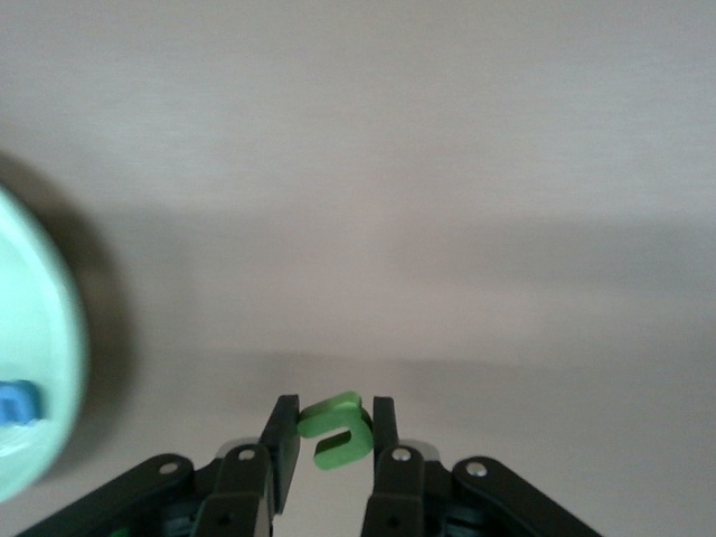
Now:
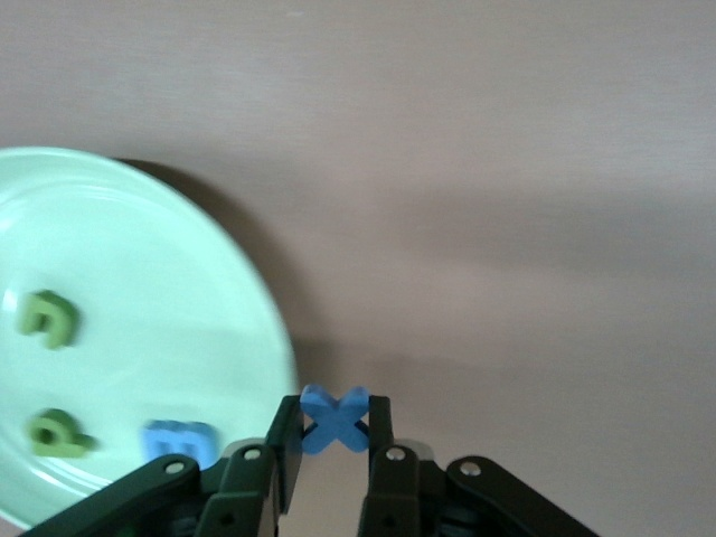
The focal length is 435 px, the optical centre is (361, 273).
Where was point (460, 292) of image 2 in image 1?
[229, 232]
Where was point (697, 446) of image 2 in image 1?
[468, 362]
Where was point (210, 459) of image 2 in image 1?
[28, 413]
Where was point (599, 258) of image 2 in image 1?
[342, 188]
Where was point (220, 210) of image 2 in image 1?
[13, 176]
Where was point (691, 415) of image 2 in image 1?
[457, 331]
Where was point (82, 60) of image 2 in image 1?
out of view
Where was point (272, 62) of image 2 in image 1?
[36, 38]
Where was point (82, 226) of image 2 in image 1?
out of view
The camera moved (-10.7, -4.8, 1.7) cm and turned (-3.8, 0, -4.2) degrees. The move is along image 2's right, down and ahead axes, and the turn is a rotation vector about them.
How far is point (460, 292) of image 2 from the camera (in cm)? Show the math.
In image 1: (229, 232)
Lens distortion: small
With the camera's turn undone = (229, 232) rotated by (3.8, 0, 4.2) degrees = (232, 193)
Shift in x = 232 - 460 = -228 px
Pixels from centre = 232 - 361 = -129 px
Depth = (focal length · move right - pixels from centre · move ahead) / shift = (435 · (-10.7) - (-129) · 1.7) / (-228) = (-4654.5 - (-219.3)) / (-228) = -4435.2 / (-228) = 19.5 cm
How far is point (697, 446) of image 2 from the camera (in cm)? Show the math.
In image 1: (468, 362)
Lens distortion: small
With the camera's turn undone = (468, 362) rotated by (3.8, 0, 4.2) degrees = (461, 340)
Shift in x = 461 - 697 = -236 px
Pixels from centre = 461 - 361 = 100 px
Depth = (focal length · move right - pixels from centre · move ahead) / shift = (435 · (-10.7) - 100 · 1.7) / (-236) = (-4654.5 - 170) / (-236) = -4824.5 / (-236) = 20.4 cm
